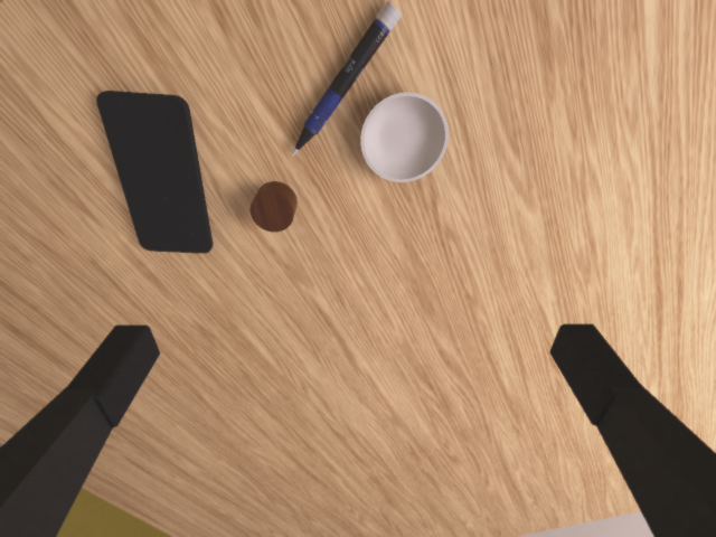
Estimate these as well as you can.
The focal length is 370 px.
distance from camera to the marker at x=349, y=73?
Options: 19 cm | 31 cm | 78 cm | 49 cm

31 cm

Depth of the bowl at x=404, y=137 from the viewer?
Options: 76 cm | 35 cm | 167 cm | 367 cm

35 cm

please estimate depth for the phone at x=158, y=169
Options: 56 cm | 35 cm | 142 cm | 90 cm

35 cm

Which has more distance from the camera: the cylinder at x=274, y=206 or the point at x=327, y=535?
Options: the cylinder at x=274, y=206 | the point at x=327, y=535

the point at x=327, y=535

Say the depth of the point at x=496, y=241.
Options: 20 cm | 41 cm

41 cm

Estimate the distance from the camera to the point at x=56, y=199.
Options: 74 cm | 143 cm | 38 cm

38 cm

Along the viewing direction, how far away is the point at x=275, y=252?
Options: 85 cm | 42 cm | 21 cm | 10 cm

42 cm

